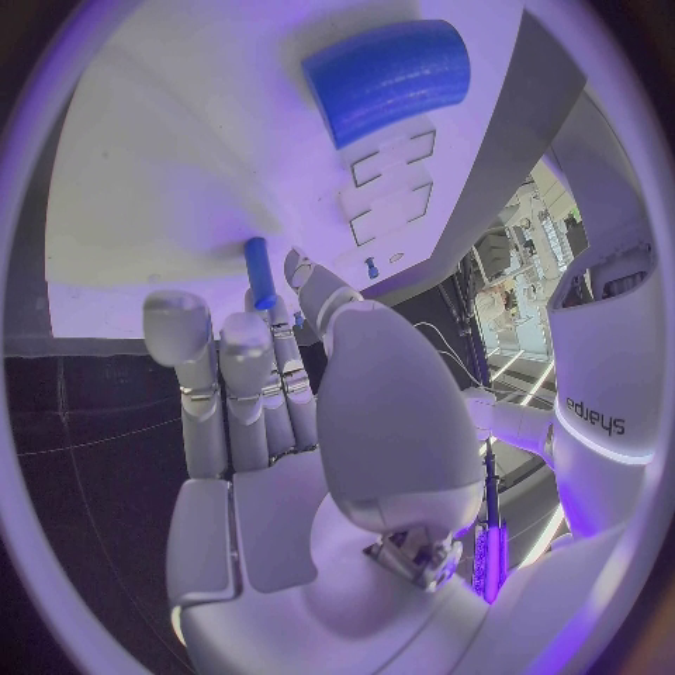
Which is closer to the camera if you compare pixel (246, 239) and pixel (419, 259)?
Answer: pixel (246, 239)
Which would the camera see as farther away: pixel (425, 176) or pixel (333, 256)?
Answer: pixel (333, 256)
In three-dimensional space, how far apart are pixel (419, 259) and pixel (333, 256)?
Answer: 0.203 m
Which is nearer to the camera, would you say: pixel (433, 253) or pixel (474, 360)?
Answer: pixel (433, 253)
How far away does pixel (300, 168) sit from the point where this was shot?
Answer: 0.092 m
How far apart are pixel (425, 176) and pixel (433, 253) in real space, point to point?
Answer: 0.257 m
Measure the straight-line distance from pixel (300, 168) to pixel (474, 360).
Answer: 0.826 m
